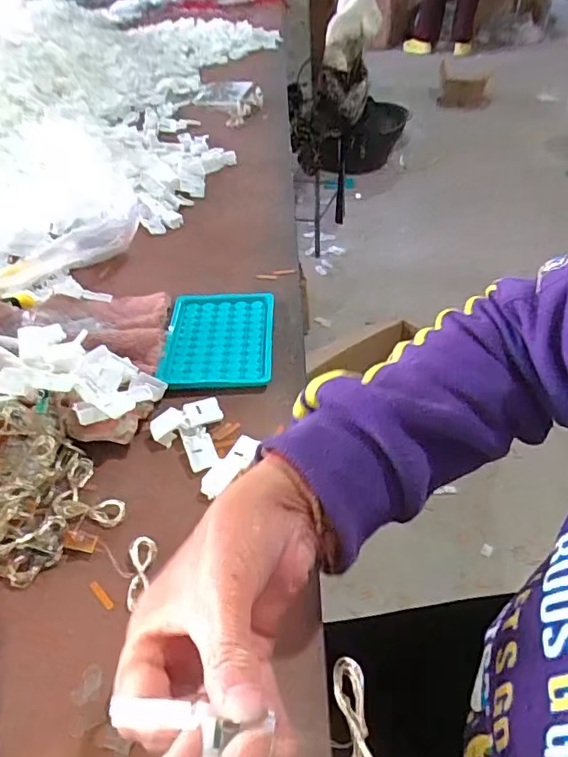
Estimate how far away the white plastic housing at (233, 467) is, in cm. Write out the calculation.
Endpoints: (256, 439), (203, 495)
Actual size ~ 5.4 cm
Size in pixels = sqrt((256 - 203)**2 + (495 - 439)**2) = 77 px
Focal length ~ 550 px
Depth = focal length * actual size / size in pixels = 550 * 5.4 / 77 = 38.6 cm
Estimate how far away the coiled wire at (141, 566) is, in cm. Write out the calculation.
Endpoints: (148, 537), (128, 611)
Actual size ~ 4.7 cm
Size in pixels = sqrt((148 - 128)**2 + (611 - 537)**2) = 77 px
Depth = focal length * actual size / size in pixels = 550 * 4.7 / 77 = 33.6 cm
